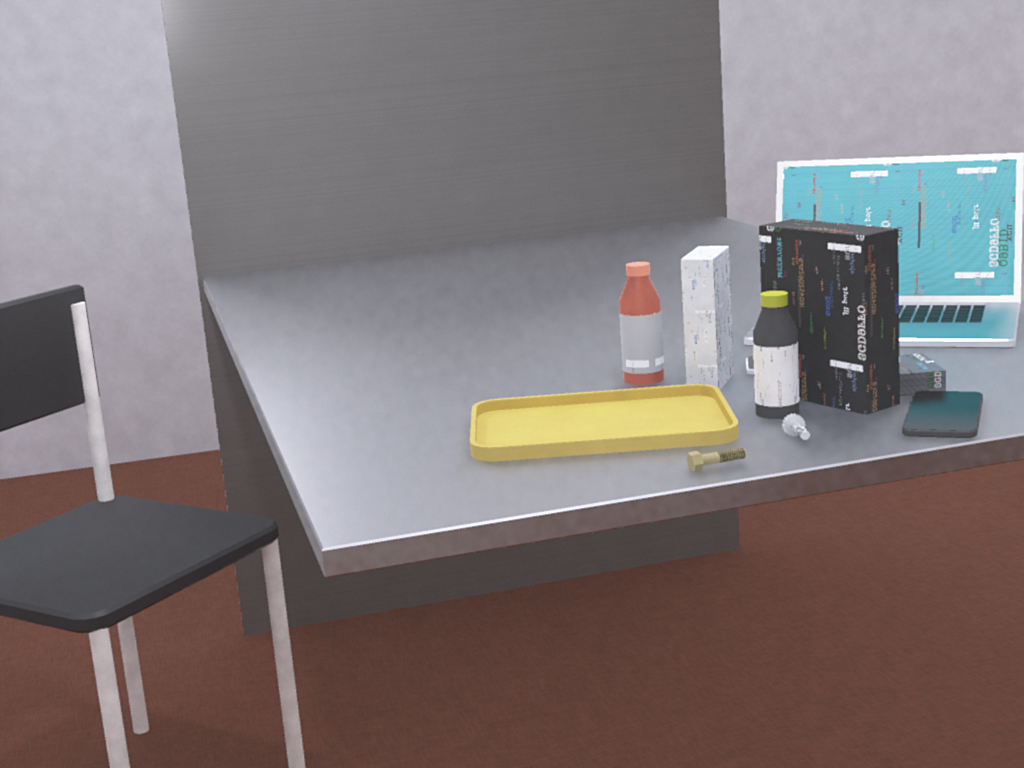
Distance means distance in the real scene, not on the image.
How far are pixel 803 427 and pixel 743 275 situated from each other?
3.162 ft

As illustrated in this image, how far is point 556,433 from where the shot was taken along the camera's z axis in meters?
1.66

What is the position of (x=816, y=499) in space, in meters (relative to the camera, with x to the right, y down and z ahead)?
(0.773, 0.293, 3.694)

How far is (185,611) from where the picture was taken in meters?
3.29

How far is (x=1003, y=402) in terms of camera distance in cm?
166.0

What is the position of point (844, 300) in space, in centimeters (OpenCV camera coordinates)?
(37.5, -9.4, 164.3)

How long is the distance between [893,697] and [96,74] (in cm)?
286.7

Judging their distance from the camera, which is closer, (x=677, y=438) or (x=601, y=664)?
(x=677, y=438)

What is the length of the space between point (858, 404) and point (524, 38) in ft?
5.18

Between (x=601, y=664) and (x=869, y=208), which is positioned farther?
(x=601, y=664)

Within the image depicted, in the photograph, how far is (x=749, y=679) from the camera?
2.75 m

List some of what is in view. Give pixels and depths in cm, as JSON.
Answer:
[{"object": "tray", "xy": [601, 422], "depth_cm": 169.3}]

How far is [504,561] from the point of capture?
3255mm

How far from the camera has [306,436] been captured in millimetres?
1741

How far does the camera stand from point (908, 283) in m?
2.16

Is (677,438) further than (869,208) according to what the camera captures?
No

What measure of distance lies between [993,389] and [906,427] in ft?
0.69

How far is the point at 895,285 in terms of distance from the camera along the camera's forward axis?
1.65m
